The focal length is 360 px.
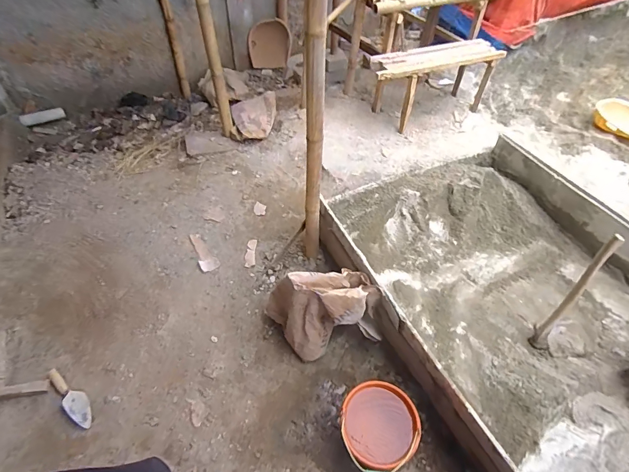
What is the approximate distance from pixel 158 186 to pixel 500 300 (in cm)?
205.7

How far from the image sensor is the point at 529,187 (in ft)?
6.68

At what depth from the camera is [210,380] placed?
1.56m

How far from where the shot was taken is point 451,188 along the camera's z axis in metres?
1.92

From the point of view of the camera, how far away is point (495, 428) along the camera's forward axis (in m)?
1.32

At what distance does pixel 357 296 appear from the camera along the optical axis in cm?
141.6

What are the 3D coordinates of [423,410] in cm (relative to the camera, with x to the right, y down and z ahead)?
(43.4, 69.0, 144.2)

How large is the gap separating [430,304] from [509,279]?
438 millimetres

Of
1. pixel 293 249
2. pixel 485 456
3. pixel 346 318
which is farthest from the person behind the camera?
pixel 293 249

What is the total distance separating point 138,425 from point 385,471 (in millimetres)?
980

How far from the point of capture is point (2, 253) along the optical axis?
205.1cm

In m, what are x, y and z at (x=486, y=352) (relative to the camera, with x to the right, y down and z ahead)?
(0.730, 0.493, 1.543)

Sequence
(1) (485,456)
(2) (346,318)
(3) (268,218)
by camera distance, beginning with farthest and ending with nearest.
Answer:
(3) (268,218) > (2) (346,318) > (1) (485,456)

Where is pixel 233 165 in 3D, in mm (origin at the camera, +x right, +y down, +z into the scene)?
(-534, -465, 2401)

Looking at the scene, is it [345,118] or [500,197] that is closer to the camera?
[500,197]

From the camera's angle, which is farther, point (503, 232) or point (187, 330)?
point (503, 232)

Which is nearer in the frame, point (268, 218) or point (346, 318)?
point (346, 318)

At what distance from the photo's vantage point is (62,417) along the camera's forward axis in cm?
147.9

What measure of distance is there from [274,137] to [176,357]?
1557 mm

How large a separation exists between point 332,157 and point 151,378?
154.4 cm

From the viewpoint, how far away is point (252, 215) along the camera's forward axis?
2123mm

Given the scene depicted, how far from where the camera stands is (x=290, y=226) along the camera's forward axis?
2052mm

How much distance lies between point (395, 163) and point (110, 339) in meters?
1.83
